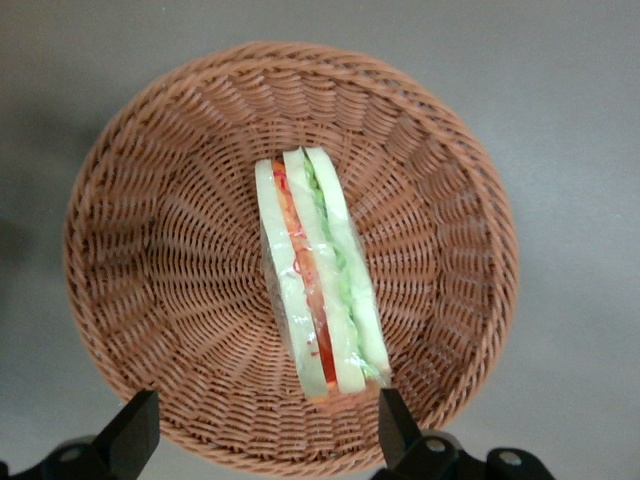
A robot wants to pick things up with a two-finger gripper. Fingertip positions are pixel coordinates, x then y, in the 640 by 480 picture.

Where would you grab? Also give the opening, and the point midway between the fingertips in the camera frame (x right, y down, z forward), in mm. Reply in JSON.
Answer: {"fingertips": [[258, 299], [398, 262]], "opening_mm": 80, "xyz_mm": [2, 20, 211]}

